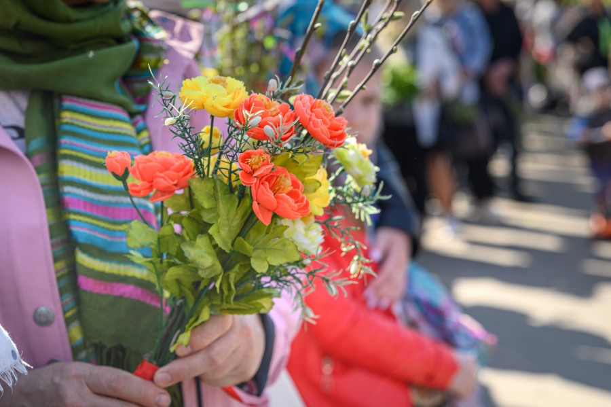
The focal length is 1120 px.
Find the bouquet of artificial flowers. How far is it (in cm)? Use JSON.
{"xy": [242, 202], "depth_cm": 114.4}
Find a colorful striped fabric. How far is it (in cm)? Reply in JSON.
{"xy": [104, 224], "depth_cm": 128.0}
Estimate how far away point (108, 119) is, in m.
1.317
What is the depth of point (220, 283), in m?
1.178
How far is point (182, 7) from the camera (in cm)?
165.3
